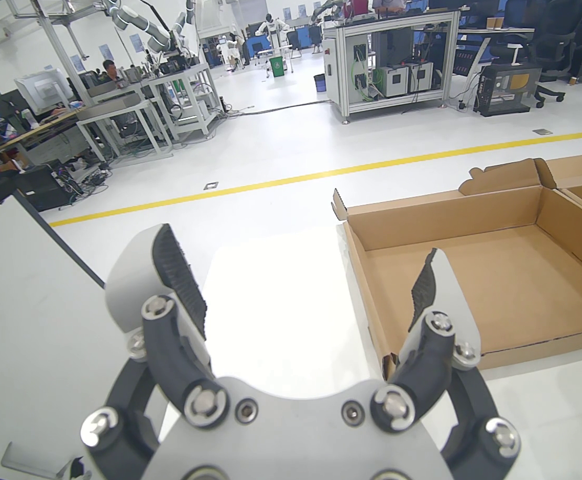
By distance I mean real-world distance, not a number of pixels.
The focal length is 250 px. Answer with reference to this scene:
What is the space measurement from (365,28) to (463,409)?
3174mm

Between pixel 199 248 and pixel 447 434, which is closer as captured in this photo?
pixel 447 434

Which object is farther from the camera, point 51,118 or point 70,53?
point 70,53

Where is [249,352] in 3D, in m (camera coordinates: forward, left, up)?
(0.319, 0.053, -0.143)

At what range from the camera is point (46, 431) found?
1.231ft

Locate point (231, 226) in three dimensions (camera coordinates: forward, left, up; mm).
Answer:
(1753, 410, 91)

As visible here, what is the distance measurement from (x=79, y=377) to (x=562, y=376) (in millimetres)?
718

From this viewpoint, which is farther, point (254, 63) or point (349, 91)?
point (254, 63)

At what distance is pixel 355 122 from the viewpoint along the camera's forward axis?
275.9cm

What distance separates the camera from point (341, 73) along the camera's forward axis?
2.578m

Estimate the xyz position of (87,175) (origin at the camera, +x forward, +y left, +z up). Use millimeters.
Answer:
(3005, 2488, 791)

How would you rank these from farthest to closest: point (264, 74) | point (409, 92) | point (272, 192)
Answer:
point (264, 74) → point (409, 92) → point (272, 192)

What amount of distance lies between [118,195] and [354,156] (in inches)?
92.29

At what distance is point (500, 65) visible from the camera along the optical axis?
2182 mm

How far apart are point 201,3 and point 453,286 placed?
6068 millimetres

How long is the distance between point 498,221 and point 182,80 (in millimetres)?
3745

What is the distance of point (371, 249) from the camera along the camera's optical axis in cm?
40.7

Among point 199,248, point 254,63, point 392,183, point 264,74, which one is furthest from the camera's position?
point 254,63

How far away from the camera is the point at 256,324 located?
0.348m

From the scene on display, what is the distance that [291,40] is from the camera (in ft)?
19.178

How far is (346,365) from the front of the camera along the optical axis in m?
0.287

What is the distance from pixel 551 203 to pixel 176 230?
1942 millimetres

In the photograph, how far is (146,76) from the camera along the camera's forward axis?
322.9 centimetres
